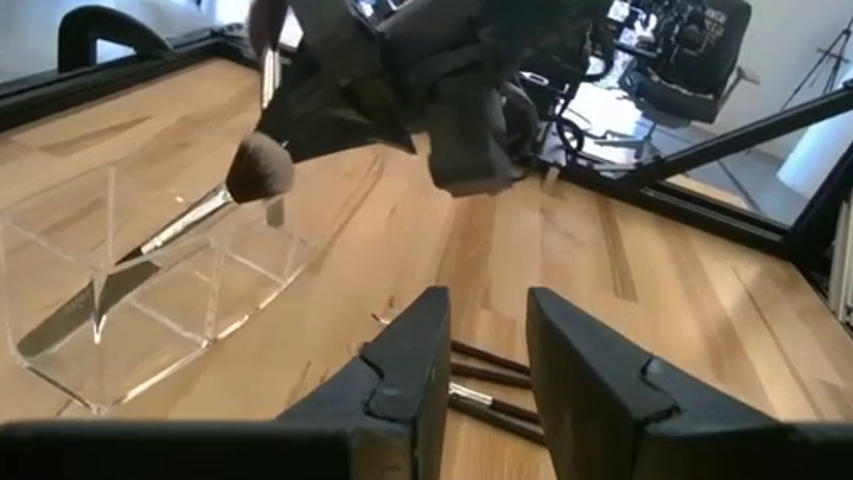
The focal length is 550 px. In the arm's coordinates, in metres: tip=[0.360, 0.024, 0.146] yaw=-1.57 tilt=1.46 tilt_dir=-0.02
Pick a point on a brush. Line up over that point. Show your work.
Brush: at (260, 174)
Going straight down, the gripper lands: below the picture
Error right in the picture ~ -0.084 m
Error up in the picture ~ 0.141 m
Picture right, in the arm's axes = (cos(yaw), sin(yaw)) = (cos(-1.57), sin(-1.57)) = (0.001, -1.000)
Picture up, in the arm's axes = (-sin(yaw), cos(yaw)) = (1.000, 0.001)
Move = error right * picture right + error up * picture up = -0.084 * (0.001, -1.000) + 0.141 * (1.000, 0.001) = (0.141, 0.084) m
Goal = tip + move = (0.360, 0.024) + (0.141, 0.084) = (0.501, 0.108) m
Distance to move = sqrt(0.141**2 + 0.084**2) = 0.164 m
Already lined up (within 0.02 m)? 0.164 >= 0.02, so no
